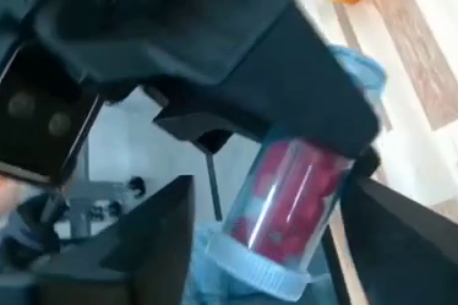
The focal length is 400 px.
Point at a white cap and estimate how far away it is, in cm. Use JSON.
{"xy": [252, 268], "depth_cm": 9.2}
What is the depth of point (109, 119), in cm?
373.4
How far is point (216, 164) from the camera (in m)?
2.41
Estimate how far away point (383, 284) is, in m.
0.08
